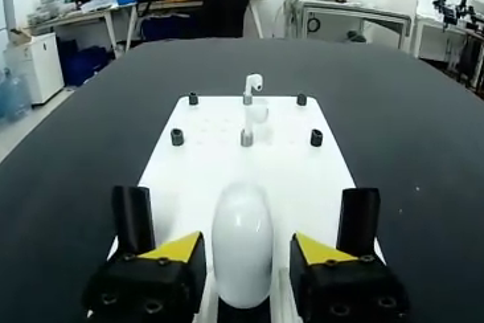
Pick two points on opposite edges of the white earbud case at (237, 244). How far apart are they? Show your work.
Physical span ~ 2.3 cm
Edges: (210, 244), (273, 244)
Span in the image = 273 - 210 = 63 px
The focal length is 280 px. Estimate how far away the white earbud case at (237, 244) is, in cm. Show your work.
Depth = focal length * physical span / span in the image = 280 * 2.3 / 63 = 10.2 cm
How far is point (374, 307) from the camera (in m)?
0.062
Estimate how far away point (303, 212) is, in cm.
17.3
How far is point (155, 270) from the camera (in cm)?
7.8
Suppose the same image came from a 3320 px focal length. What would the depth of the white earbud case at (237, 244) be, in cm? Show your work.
Depth = focal length * physical span / span in the image = 3320 * 2.3 / 63 = 121.2 cm
